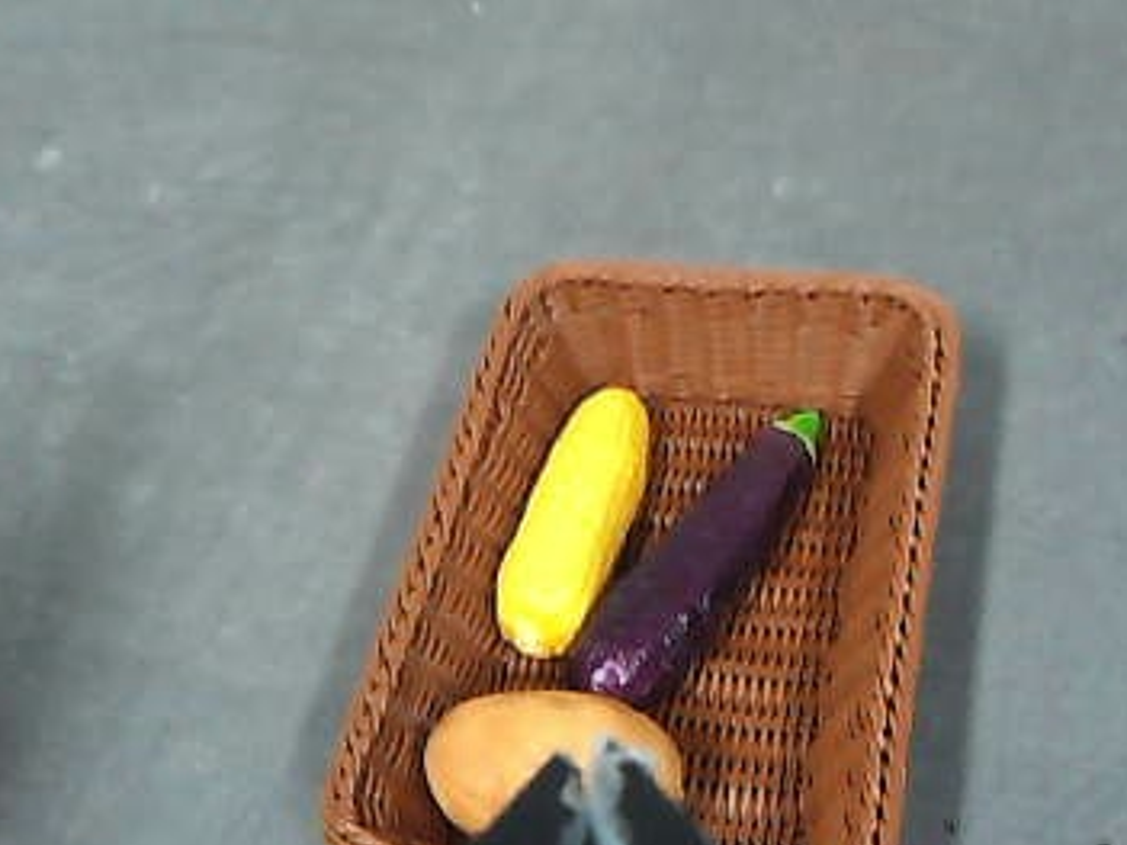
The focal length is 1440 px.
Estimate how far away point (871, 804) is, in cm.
46.4
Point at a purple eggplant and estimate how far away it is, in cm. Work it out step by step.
Position in the image: (695, 563)
Edge pixels: (662, 542), (737, 596)
Span in the image = √((737 − 662)² + (596 − 542)²) = 92 px
Physical span ≈ 3.5 cm
Distance from the camera = focal length × physical span / span in the image = 1440 × 3.5 / 92 = 54.8 cm
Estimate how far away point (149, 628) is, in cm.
61.8
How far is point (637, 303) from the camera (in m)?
0.615
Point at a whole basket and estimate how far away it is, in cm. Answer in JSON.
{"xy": [884, 544], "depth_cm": 53.3}
